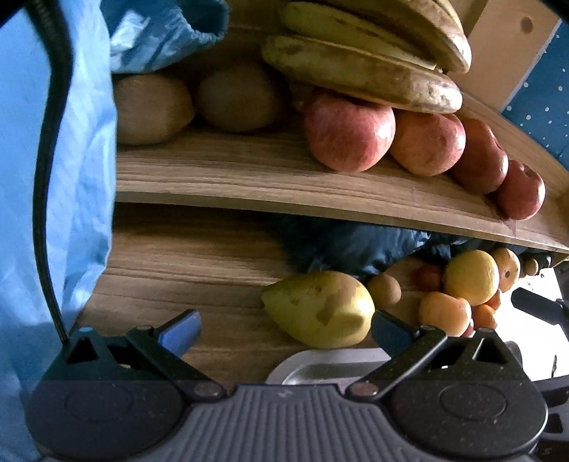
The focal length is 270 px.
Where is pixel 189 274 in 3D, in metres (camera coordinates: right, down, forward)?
(-0.071, 0.032, 0.188)

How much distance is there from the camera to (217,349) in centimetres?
16.4

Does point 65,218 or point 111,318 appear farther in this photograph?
point 111,318

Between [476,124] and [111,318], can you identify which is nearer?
[111,318]

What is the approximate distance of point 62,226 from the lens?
0.096 meters

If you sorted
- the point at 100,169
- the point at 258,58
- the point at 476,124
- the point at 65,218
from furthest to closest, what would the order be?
the point at 476,124
the point at 258,58
the point at 100,169
the point at 65,218

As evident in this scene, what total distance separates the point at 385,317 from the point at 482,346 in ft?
0.173

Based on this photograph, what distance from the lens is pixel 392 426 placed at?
42mm

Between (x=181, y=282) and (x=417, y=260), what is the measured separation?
213mm

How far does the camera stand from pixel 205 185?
6.02 inches

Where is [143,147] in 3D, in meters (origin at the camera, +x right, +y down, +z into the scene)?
(-0.095, -0.058, 0.157)

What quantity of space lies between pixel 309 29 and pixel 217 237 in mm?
166

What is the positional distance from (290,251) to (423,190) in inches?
4.72

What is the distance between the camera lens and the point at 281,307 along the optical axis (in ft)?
0.523

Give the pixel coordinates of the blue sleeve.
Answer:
(86, 178)

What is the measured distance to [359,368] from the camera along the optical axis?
160 mm

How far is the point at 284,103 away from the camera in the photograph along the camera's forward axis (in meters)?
0.164

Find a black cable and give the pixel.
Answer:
(53, 142)

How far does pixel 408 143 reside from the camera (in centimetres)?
17.2

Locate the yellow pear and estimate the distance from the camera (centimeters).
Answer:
[319,309], 15.0 centimeters
